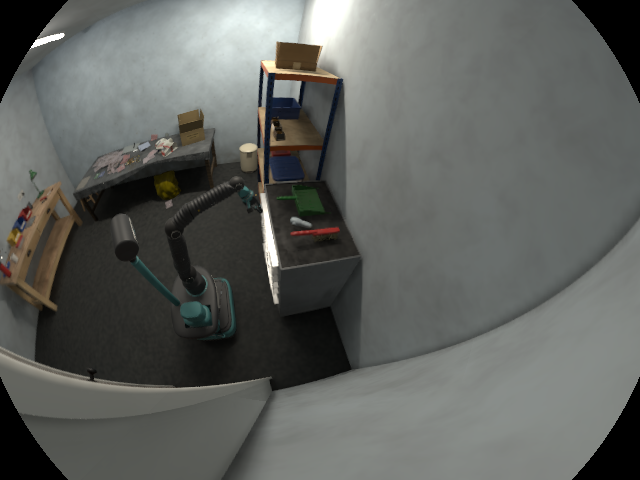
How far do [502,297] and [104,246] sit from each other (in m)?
3.412

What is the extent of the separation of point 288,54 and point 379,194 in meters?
1.070

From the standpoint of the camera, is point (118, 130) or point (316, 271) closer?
point (316, 271)

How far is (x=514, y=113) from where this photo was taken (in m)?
0.283

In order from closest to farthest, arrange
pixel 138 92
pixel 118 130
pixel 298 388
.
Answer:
1. pixel 298 388
2. pixel 138 92
3. pixel 118 130

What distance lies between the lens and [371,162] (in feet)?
3.110

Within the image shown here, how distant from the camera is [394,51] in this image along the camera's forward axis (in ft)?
1.916

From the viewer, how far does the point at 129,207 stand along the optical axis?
6.673 ft

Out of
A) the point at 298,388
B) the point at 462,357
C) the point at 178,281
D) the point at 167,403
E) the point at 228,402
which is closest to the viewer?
the point at 167,403

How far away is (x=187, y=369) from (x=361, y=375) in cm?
138.2

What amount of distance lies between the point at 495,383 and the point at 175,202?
3016 mm

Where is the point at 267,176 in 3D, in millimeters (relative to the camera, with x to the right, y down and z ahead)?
(-389, -471, 1473)

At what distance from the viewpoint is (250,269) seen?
191.5 centimetres

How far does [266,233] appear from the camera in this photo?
119.3 cm

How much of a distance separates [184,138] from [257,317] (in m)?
2.159

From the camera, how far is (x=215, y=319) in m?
1.195

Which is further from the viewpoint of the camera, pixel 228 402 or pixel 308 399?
pixel 308 399

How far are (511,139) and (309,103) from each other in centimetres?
175.9

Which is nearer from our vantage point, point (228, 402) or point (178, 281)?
point (228, 402)

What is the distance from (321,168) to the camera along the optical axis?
1.561 metres

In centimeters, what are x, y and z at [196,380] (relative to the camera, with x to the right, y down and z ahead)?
(-98.7, 112.3, 120.6)

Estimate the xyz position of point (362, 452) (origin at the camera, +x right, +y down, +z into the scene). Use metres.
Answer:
(0.047, 0.234, 0.142)

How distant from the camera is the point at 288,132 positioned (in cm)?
144.5
